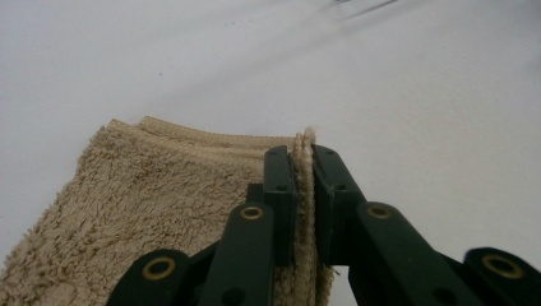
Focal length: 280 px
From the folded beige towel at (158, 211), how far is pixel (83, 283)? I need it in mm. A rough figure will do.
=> 38
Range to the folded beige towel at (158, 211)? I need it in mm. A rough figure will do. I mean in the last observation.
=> 127
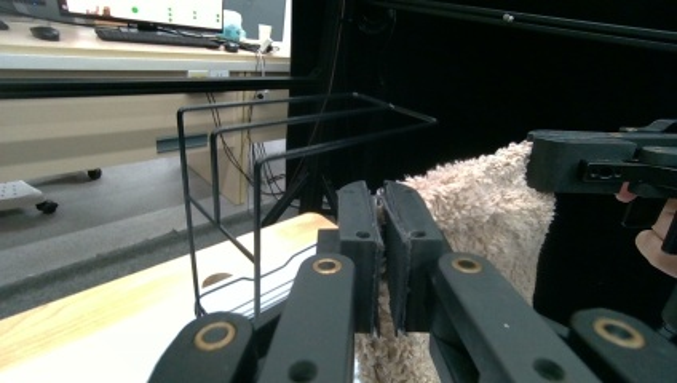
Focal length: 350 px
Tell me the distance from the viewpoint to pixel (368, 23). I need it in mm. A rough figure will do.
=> 1336
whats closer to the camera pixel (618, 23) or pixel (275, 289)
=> pixel (275, 289)
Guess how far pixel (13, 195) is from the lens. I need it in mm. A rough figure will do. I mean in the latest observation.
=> 1392
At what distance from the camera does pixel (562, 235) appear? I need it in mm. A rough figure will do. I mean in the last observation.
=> 1142
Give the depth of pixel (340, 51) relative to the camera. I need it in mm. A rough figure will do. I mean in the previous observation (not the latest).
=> 221
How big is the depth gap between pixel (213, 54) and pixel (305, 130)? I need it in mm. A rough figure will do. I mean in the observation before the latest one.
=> 30
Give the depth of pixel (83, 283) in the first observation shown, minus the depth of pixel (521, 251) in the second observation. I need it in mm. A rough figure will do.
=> -72
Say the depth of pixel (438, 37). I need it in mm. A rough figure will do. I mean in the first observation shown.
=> 248
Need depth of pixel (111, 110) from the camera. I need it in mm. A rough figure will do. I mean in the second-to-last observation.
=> 168
